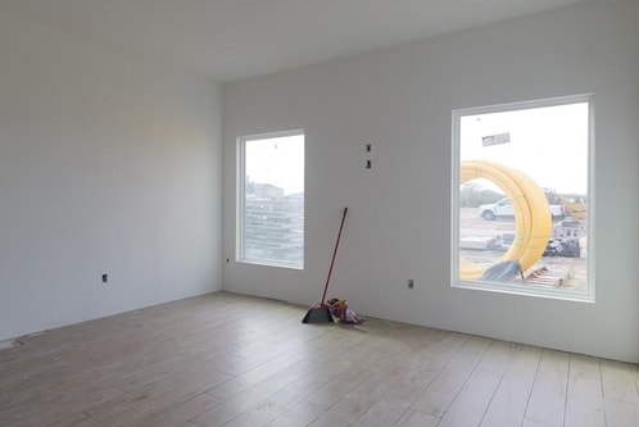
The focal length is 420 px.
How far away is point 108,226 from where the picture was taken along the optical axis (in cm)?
468

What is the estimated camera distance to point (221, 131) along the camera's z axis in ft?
19.7

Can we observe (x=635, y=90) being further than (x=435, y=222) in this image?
No

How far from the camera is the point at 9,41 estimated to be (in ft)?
12.4

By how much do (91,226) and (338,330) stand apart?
290cm

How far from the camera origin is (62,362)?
3.35 m

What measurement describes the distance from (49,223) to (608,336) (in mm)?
5234

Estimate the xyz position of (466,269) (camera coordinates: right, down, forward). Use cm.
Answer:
(147, 57, 425)

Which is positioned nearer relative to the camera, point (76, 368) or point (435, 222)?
point (76, 368)

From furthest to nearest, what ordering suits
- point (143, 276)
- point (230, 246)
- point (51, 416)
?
point (230, 246) → point (143, 276) → point (51, 416)

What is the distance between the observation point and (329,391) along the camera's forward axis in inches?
114

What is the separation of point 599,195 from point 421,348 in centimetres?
198

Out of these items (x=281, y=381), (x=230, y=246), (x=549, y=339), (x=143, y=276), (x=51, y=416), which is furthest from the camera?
(x=230, y=246)

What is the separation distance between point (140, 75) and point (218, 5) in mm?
1845

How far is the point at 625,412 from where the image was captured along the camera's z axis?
266cm

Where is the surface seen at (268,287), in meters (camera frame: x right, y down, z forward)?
(-0.69, 1.00, 5.63)

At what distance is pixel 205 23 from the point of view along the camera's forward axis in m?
3.97

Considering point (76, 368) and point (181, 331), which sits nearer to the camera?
point (76, 368)

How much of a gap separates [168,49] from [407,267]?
360 cm

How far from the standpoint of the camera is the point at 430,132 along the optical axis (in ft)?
14.2

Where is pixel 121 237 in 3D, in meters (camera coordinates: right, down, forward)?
(-2.32, 0.28, 4.81)

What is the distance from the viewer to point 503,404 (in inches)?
108

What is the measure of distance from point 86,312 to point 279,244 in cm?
240
